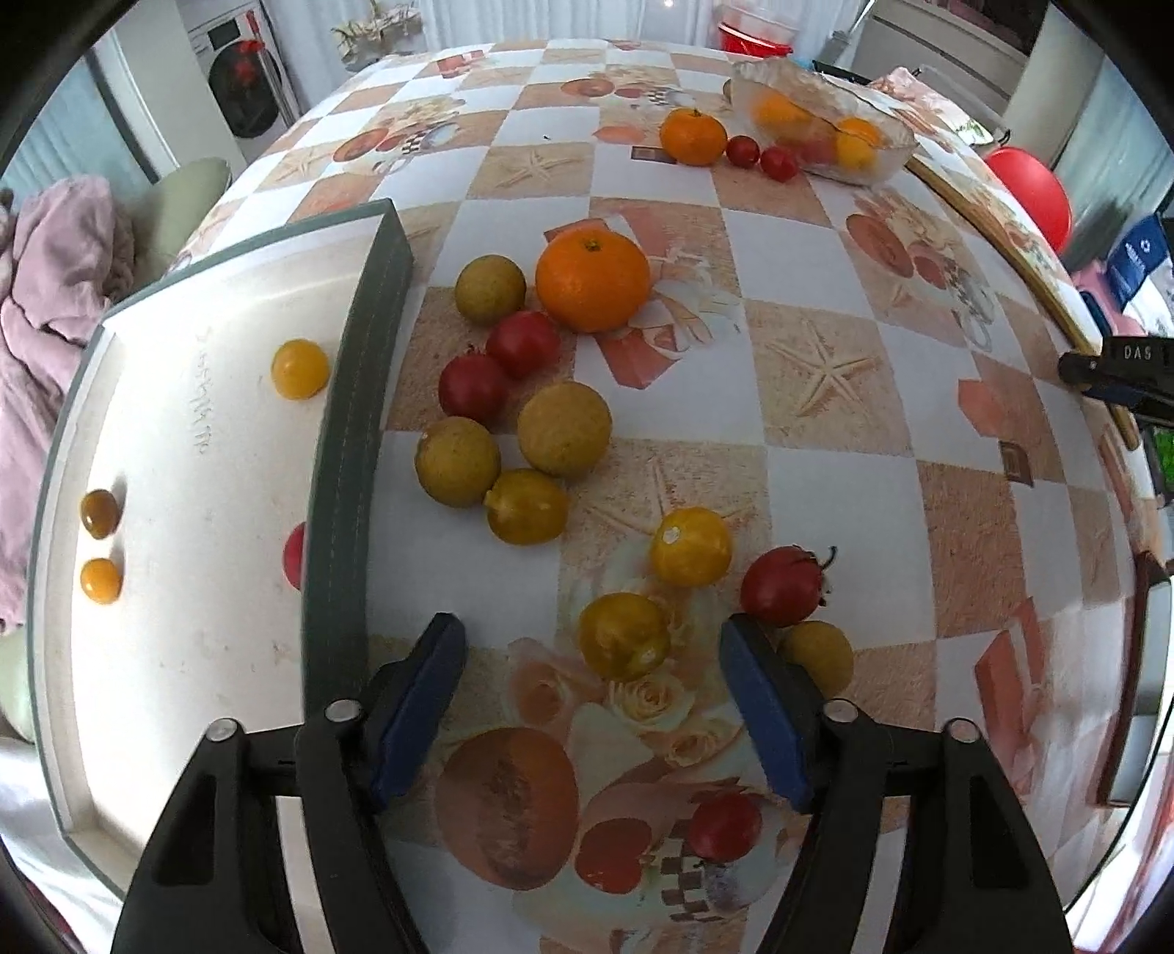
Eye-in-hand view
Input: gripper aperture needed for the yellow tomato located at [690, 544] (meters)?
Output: Something like 0.021 meters.
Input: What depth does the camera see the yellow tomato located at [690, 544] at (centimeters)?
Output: It's roughly 11.3 centimeters from the lens.
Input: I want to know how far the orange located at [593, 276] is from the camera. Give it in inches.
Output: The orange located at [593, 276] sits about 5.1 inches away.
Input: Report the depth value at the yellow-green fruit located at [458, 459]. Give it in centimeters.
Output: It's roughly 11.6 centimeters from the lens.
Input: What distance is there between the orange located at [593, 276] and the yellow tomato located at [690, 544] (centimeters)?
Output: Roughly 8.7 centimeters in a straight line.
